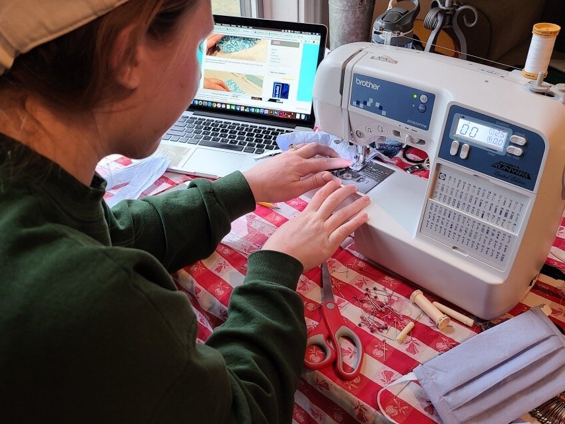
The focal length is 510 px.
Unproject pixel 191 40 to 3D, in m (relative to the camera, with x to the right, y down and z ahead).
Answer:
(-0.11, -0.21, 0.63)

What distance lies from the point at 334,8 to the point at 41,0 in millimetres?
1142

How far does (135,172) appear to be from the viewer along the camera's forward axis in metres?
1.21

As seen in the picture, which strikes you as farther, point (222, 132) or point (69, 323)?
point (222, 132)

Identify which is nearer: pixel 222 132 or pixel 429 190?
pixel 429 190

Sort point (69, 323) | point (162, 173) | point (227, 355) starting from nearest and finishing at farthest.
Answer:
point (69, 323)
point (227, 355)
point (162, 173)

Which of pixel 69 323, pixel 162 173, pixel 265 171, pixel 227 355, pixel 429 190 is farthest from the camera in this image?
pixel 162 173

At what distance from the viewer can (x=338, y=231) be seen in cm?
90

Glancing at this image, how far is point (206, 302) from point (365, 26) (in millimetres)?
990

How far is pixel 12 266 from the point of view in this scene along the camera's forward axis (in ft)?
1.58

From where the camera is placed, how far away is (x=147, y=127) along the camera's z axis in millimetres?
661

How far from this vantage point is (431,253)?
2.82 ft

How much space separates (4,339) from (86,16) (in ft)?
1.01

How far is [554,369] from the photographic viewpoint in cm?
73

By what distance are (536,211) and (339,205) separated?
1.15 feet

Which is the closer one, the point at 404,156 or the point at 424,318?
the point at 424,318

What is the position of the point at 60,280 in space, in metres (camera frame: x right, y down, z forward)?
(-0.21, 0.06, 0.48)

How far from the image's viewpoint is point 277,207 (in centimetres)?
110

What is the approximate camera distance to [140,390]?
0.50 metres

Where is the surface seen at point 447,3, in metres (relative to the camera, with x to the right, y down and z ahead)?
(0.47, -0.59, 1.43)

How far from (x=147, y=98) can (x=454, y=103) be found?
0.44m

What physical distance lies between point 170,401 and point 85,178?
295mm

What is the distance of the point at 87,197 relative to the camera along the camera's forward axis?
23.6 inches
